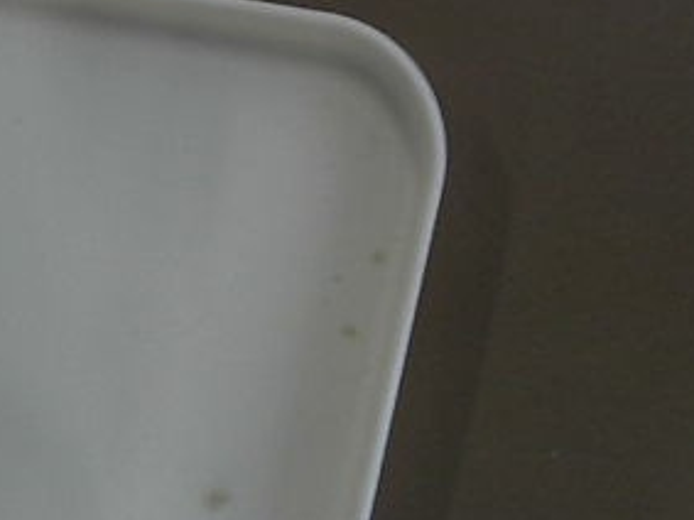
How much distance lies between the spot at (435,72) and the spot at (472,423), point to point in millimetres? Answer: 87 mm.
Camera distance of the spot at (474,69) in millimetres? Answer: 276 mm.
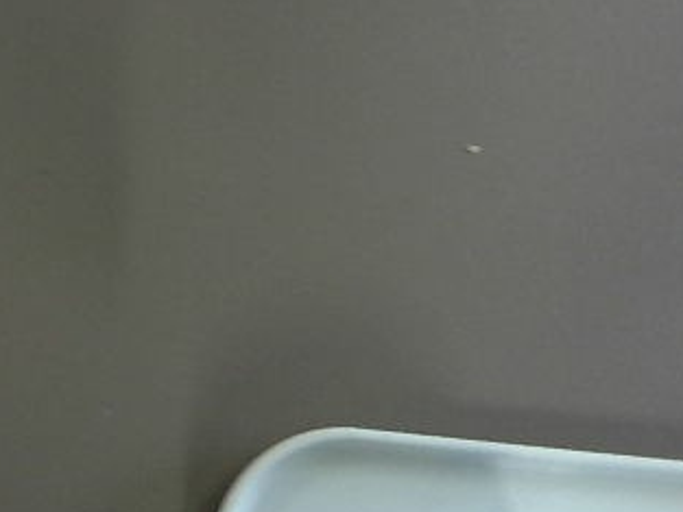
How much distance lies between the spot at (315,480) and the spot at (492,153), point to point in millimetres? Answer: 103 mm.
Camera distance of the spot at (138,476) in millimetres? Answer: 269 mm.
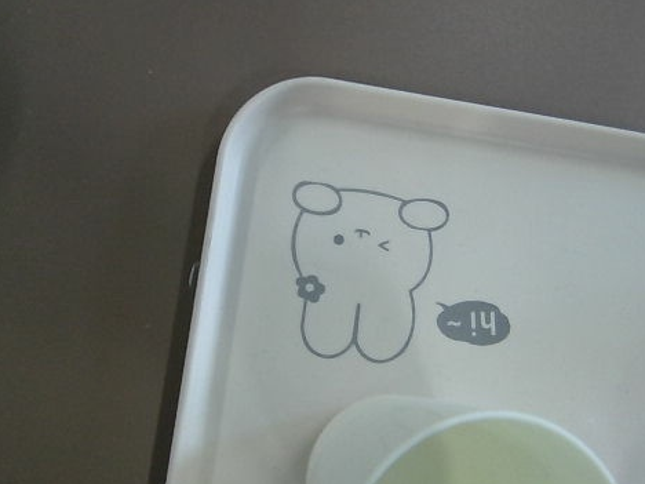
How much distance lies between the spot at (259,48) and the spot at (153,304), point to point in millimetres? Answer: 103 mm.
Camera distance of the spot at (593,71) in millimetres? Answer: 262 mm.
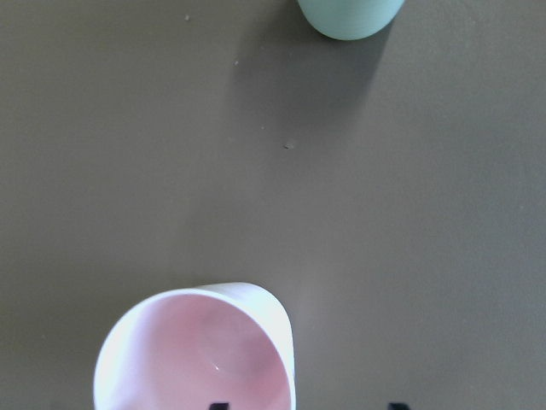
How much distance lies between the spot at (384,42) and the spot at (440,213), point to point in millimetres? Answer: 101 mm.
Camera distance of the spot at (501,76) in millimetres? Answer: 214 mm.
